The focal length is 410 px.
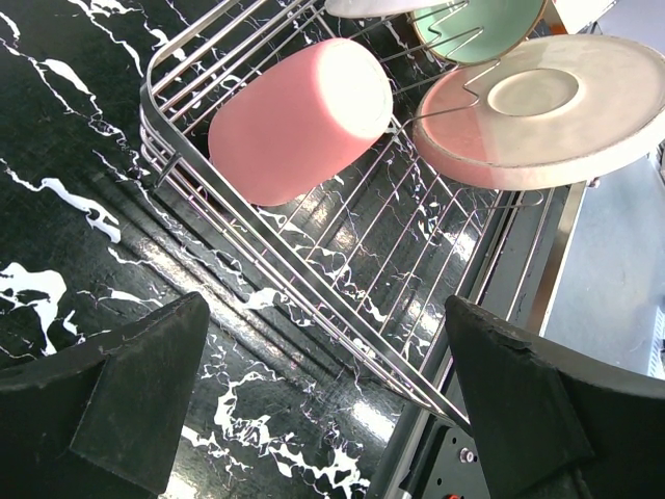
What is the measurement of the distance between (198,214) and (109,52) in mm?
118

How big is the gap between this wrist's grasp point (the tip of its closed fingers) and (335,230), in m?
0.205

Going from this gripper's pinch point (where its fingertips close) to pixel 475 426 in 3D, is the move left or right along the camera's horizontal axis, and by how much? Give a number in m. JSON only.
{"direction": "right", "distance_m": 0.044}

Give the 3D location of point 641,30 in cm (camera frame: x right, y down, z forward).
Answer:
(58.1, -42.0, 75.8)

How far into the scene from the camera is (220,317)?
0.283m

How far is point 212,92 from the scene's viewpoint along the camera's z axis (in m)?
0.299

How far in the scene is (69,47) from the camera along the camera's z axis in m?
0.247

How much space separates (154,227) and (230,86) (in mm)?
125

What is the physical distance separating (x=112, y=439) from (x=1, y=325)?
0.606 feet

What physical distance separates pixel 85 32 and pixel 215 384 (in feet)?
0.796

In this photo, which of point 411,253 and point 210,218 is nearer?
point 210,218

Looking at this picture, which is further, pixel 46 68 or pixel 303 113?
pixel 46 68

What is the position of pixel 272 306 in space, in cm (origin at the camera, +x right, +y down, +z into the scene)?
(-4.7, 4.0, 30.8)

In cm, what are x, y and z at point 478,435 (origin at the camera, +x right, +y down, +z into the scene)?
(4.3, 5.4, 11.9)

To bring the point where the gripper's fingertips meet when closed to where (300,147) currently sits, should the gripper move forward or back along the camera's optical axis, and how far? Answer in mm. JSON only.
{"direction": "forward", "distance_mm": 61}

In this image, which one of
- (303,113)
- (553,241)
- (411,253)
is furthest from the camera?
(553,241)

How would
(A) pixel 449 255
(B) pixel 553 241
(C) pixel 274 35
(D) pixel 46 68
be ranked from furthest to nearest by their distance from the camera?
(B) pixel 553 241 > (A) pixel 449 255 > (C) pixel 274 35 > (D) pixel 46 68

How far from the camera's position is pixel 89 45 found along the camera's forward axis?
0.835 feet

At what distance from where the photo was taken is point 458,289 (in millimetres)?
439

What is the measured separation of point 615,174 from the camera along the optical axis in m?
0.743

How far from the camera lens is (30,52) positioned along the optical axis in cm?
23.6

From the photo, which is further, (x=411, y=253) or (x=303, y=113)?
(x=411, y=253)

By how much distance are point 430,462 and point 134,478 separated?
1.154 ft

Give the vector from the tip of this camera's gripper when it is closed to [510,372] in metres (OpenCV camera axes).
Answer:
(0.045, 0.010, -0.050)

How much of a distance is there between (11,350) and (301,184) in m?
0.182

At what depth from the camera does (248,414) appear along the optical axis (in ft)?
0.943

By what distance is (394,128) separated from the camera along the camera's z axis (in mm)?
410
